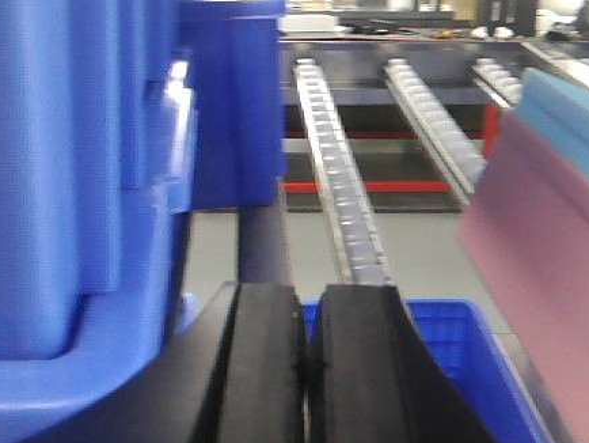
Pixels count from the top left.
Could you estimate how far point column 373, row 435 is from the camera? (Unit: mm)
Maybe 77mm.
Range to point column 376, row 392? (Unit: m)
That's 0.085m.
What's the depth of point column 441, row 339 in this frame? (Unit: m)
Looks like 1.183m.
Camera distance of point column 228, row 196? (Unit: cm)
57.7cm.
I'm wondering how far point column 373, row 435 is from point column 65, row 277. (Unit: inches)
Looks like 5.7in.
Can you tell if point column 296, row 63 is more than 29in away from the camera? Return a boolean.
True
